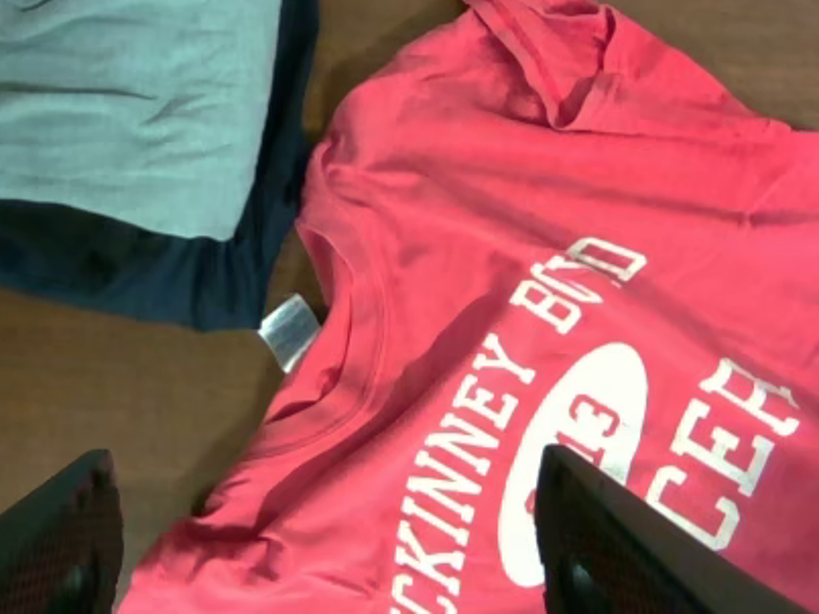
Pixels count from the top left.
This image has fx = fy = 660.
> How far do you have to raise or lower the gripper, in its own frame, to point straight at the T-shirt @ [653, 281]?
11.6 centimetres down.
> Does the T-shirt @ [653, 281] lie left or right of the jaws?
Right.
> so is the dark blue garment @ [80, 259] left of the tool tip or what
Yep.
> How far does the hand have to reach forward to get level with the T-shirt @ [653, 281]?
Approx. 27.1 centimetres.
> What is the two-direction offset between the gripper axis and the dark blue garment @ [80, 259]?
13.9 centimetres left, then 9.3 centimetres down.
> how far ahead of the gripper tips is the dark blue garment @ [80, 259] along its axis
Approx. 25.4 centimetres.
